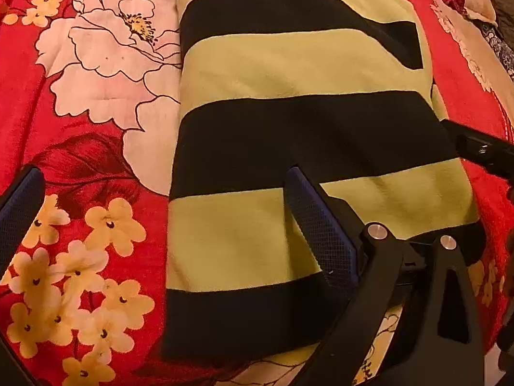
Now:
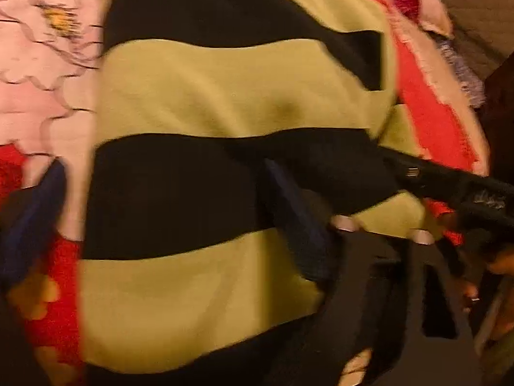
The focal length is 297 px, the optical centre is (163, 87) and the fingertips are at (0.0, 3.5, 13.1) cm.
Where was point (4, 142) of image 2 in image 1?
[104, 120]
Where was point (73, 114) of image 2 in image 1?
[156, 99]
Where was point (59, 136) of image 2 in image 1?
[147, 115]
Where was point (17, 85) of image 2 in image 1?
[110, 78]
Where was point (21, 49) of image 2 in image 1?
[110, 50]
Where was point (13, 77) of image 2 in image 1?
[106, 72]
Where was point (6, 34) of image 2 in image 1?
[97, 39]
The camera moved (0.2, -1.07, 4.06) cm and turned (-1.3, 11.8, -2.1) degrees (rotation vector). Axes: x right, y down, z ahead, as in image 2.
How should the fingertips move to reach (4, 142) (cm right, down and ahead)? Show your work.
Match in image 1: (104, 120)
Lens distortion: too large to triangulate
Depth by eye ≈ 11.5 cm
Right of the camera ≈ -6.9 cm
Down from the camera ≈ 2.4 cm
From the fingertips = (right, down, depth) - fingertips = (-6.9, 2.4, 11.5) - (0.0, 3.5, 13.1) = (-6.9, -1.1, -1.6) cm
Would closing now pinch that exact spot? no
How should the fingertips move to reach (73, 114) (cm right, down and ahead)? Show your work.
Match in image 1: (156, 99)
Lens distortion: small
With the camera's turn undone = (156, 99) rotated by (1.3, -11.8, 2.1) degrees = (93, 91)
Disparity in y = 91 - 114 = -23 px
Pixels from centre = 91 - 87 = 4 px
Depth = (focal length × move down - pixels from centre × move ahead) / disparity = (297 × (-1.07) - 4 × 4.06) / (-23) = (-317.79 - 16.24) / (-23) = -334.03 / (-23) = 14.5 cm
Right of the camera = (x - centre x) × depth / focal length = (73 - 163) × 14.5 / 297 = -4.4 cm
Down from the camera = (y - centre y) × depth / focal length = (114 - 87) × 14.5 / 297 = 1.3 cm
From the fingertips = (right, down, depth) - fingertips = (-4.4, 1.3, 14.5) - (0.0, 3.5, 13.1) = (-4.4, -2.2, 1.4) cm
Would closing now pinch that exact spot? no
